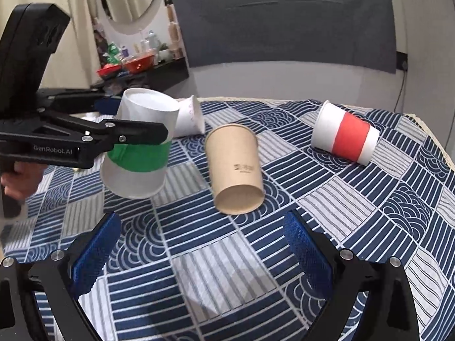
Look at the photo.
Query: Dragging a cursor across the photo from the left edge to the right edge, which would it pass first, the brown cup located at [235, 167] or the green-banded cup located at [137, 157]?
Result: the green-banded cup
Query: If the robot visits the brown cup located at [235, 167] first and then the green-banded cup located at [137, 157], which way does it travel between them, left or right?
Result: left
